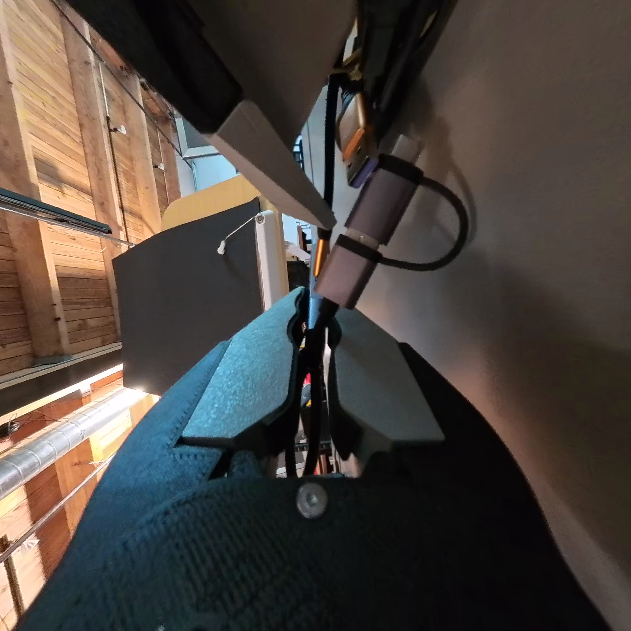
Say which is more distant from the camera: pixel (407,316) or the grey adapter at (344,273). Pixel (407,316).
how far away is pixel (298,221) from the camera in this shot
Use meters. 3.655 metres.
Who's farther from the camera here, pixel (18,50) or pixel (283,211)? Pixel (18,50).
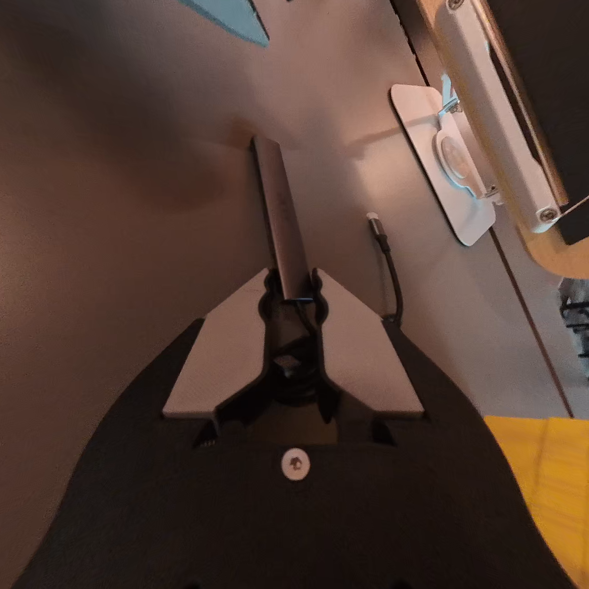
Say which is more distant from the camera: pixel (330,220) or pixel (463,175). Pixel (463,175).
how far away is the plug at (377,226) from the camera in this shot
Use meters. 0.224 metres.
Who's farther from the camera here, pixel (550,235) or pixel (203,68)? Pixel (550,235).
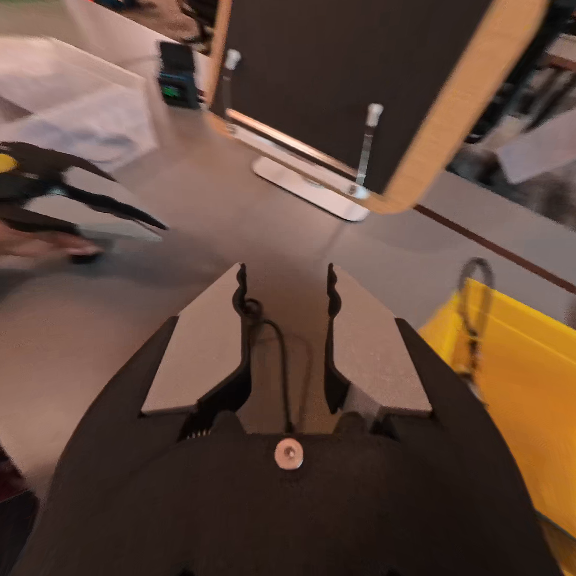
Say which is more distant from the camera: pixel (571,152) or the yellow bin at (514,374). Pixel (571,152).
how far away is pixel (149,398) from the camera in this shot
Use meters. 0.064 metres.
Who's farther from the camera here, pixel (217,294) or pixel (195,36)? Pixel (195,36).
